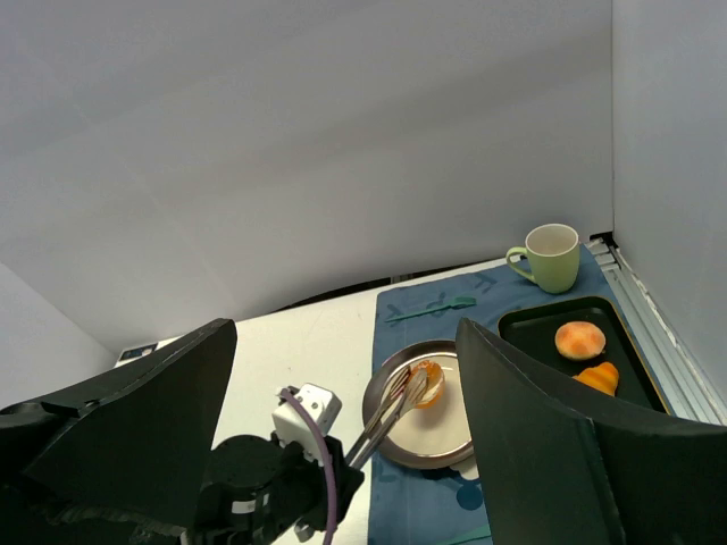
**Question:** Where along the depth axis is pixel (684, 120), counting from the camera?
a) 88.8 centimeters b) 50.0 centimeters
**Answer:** b

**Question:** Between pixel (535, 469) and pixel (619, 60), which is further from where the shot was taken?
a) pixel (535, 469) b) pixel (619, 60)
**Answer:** b

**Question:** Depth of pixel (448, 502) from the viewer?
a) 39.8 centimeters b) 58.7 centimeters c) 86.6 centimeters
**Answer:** b

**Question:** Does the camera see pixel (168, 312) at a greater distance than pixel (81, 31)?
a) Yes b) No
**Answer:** a

